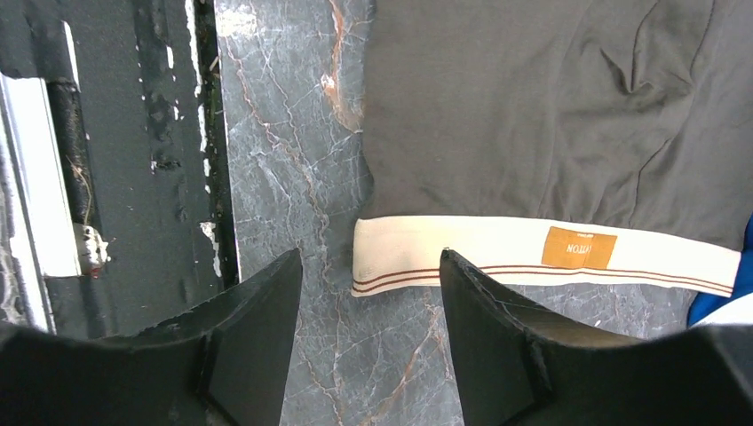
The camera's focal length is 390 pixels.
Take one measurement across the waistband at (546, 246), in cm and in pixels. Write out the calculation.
Physical size ≈ 4.0 cm
Edge pixels: (546, 219), (546, 285)
Apparent size = 285 − 219 = 66 px
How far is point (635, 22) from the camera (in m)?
0.220
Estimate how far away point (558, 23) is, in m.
0.200
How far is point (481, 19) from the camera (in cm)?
18.3
